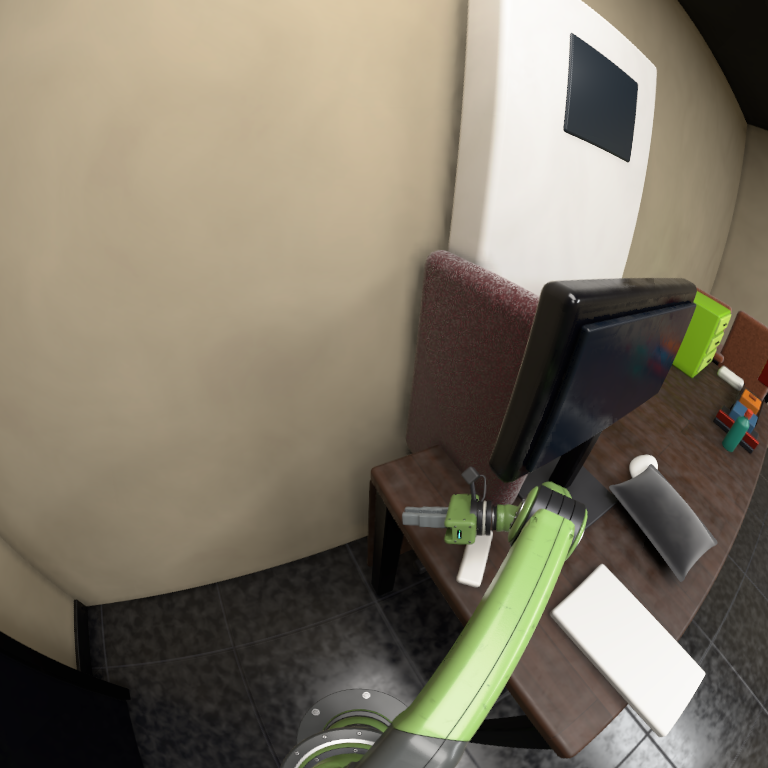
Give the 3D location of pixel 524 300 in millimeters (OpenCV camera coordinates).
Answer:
(241, -143, 562)

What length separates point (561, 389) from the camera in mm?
433

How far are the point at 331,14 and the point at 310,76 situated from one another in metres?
0.153

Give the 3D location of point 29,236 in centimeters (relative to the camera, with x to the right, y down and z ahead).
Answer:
(-66.8, -27.8, 37.9)

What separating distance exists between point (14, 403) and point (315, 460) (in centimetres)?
87.8

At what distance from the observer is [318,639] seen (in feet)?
3.503

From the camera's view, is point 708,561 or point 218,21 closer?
point 218,21

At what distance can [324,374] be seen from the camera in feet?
2.920

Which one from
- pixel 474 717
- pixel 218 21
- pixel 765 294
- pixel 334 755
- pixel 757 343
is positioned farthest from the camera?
pixel 765 294

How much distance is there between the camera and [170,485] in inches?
33.33

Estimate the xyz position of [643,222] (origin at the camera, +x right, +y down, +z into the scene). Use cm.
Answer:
(117.0, -72.8, 117.2)

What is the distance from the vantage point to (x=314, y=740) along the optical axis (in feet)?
0.805

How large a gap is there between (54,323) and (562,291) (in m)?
0.893

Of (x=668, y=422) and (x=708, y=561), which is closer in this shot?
(x=708, y=561)

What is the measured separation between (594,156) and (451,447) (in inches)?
33.10

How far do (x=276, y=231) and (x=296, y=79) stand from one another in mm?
316

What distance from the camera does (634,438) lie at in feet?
3.125

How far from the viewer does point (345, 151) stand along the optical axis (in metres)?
0.600

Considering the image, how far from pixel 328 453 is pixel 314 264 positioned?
1.905ft

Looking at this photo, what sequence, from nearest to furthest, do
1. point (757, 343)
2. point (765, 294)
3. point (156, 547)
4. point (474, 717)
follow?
point (474, 717) < point (156, 547) < point (757, 343) < point (765, 294)

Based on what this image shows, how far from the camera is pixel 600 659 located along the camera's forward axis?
421 mm

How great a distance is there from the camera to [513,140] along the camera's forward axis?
545 millimetres
